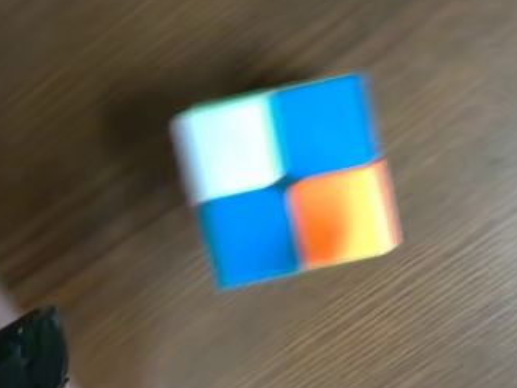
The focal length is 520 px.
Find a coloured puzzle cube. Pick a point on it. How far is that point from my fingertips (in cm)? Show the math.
Where the fingertips would meet: pixel (280, 335), depth ≈ 9.5 cm
Coloured puzzle cube: pixel (283, 170), depth ≈ 13.9 cm
Forward = object depth - fingertip depth = 13.9 - 9.5 = 4.4 cm
Right of the fingertips ≈ 0.1 cm
Down from the fingertips ≈ -2.9 cm
Total distance = √(forward² + right² + down²) = √(4.4² + 0.1² + (-2.9)²) = 5.3 cm
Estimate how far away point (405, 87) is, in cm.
18.5
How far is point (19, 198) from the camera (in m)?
0.196
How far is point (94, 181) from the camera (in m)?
0.194
